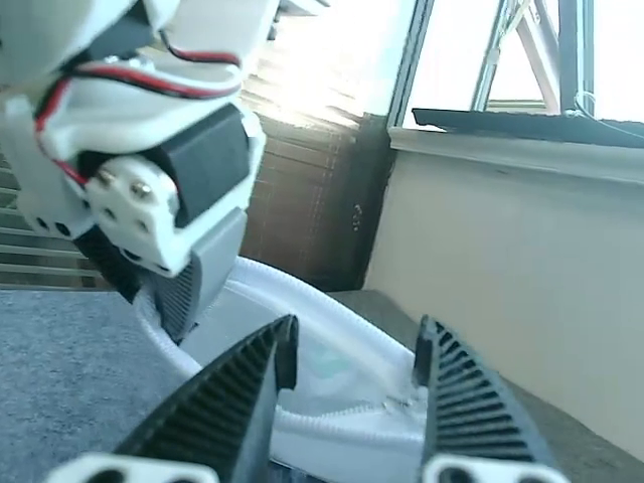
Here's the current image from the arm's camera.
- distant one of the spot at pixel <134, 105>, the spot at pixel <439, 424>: the spot at pixel <134, 105>
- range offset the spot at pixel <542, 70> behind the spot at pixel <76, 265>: 45.9cm
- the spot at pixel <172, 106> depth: 11.2cm
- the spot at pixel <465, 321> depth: 58.3cm
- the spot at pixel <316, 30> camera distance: 65.0cm
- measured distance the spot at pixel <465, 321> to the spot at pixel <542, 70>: 73.5cm
